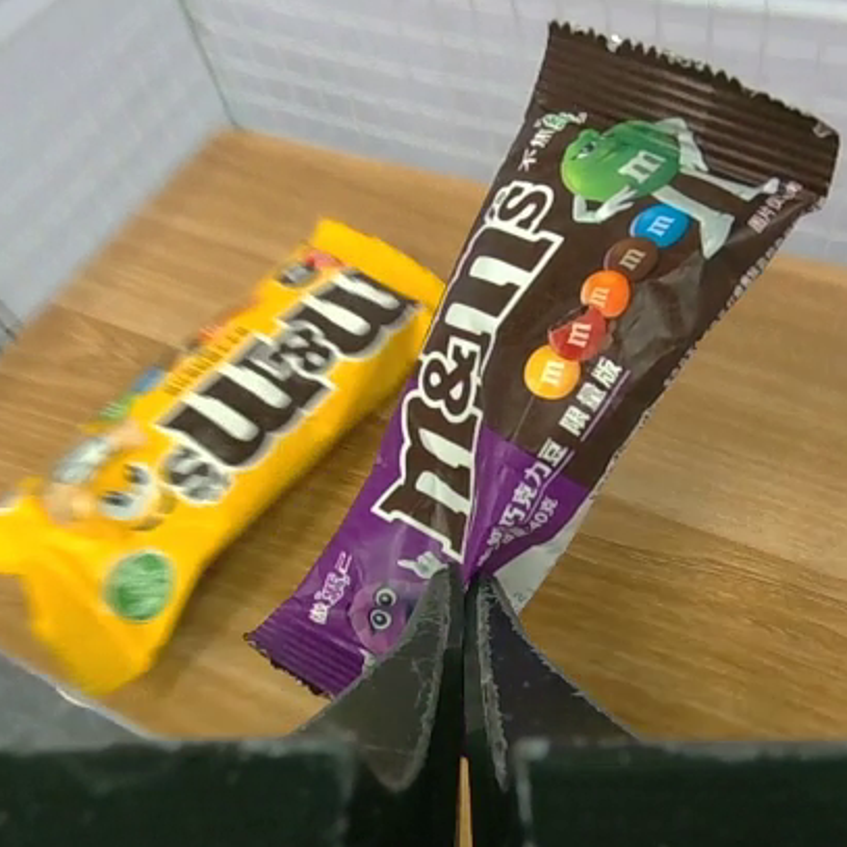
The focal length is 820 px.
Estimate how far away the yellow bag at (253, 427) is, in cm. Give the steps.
Physical size: about 13.0 cm
Edges: (27, 614), (437, 277)
Size in pixels = sqrt((437 - 27)^2 + (614 - 277)^2) = 531 px
Distance = focal length * physical size / size in pixels = 820 * 13.0 / 531 = 20.1 cm
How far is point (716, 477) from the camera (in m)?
0.197
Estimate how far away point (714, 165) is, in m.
0.132
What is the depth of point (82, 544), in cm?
18.2
